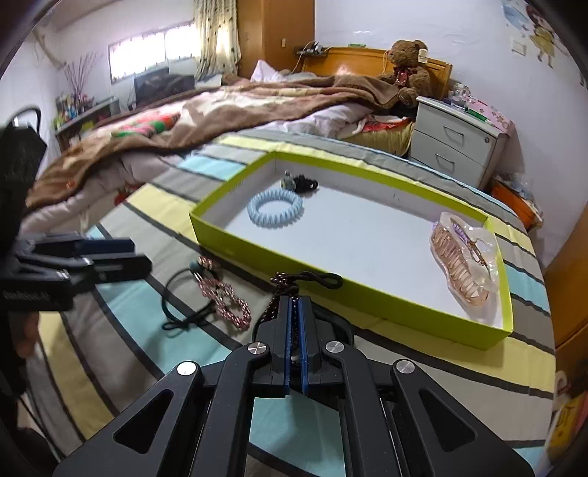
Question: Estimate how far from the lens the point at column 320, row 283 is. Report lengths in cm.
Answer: about 13.6 cm

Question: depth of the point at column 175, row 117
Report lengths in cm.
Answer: about 70.2 cm

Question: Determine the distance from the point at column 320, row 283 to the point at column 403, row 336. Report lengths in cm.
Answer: about 7.4 cm

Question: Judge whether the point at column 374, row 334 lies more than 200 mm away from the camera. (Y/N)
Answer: N

